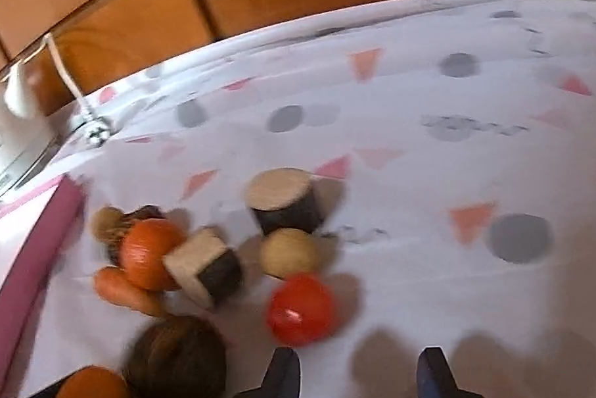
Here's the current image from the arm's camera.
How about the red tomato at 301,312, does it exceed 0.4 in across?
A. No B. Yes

B. Yes

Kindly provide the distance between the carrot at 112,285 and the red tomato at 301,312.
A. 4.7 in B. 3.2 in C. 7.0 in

A. 4.7 in

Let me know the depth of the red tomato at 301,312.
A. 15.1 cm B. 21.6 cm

A. 15.1 cm

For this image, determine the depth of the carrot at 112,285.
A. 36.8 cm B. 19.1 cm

B. 19.1 cm

